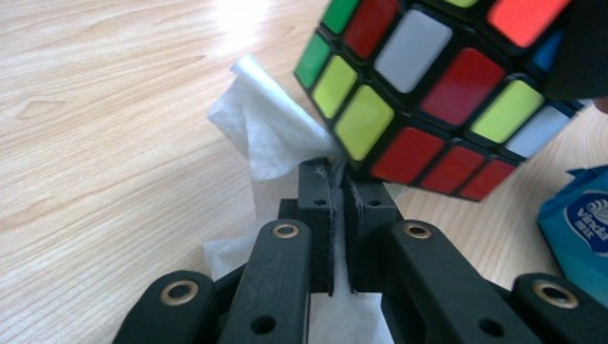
1. Work out whether the surface at column 270, row 155 or the surface at column 109, row 273 is the more distant one.
surface at column 109, row 273
2. Quick check: how far is the surface at column 334, row 264 from the white wipe at column 268, row 135? Measure in cm. A rough figure will do. Leave out the unit.
4
3. From the surface at column 190, row 73, how far is the surface at column 270, row 155? Measure in cm. A rough figure will do. Leave out the unit.
14
